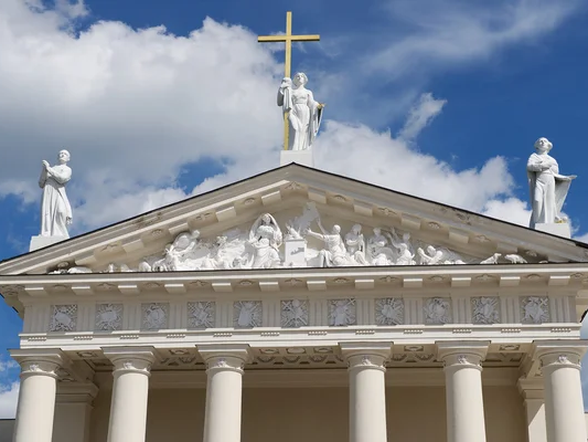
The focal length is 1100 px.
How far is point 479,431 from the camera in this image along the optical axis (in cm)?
2395

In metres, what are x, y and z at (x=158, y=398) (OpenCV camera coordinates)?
(-3.58, 4.67, 29.04)

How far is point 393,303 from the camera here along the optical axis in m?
25.3

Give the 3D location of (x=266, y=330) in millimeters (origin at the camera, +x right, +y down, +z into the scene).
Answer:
(-636, 2530, 25337)

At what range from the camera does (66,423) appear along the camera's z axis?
2804 cm

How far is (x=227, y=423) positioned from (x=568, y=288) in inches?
327

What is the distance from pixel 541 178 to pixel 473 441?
21.9ft

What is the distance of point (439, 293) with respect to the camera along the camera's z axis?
83.0ft

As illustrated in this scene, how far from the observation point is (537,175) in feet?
87.0

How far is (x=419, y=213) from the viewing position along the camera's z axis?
84.6 feet

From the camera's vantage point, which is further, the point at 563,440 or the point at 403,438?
the point at 403,438

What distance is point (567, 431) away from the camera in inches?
931

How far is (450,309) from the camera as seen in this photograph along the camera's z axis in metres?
25.2

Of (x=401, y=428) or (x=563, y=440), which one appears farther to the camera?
(x=401, y=428)

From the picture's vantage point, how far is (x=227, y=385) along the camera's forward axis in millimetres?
24894

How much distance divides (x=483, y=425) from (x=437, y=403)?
4256 millimetres

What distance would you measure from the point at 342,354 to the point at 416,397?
4.25 metres

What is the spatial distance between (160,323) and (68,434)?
4494mm

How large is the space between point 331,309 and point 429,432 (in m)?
5.01

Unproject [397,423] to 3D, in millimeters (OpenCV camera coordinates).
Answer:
(2665, 5202, 28205)
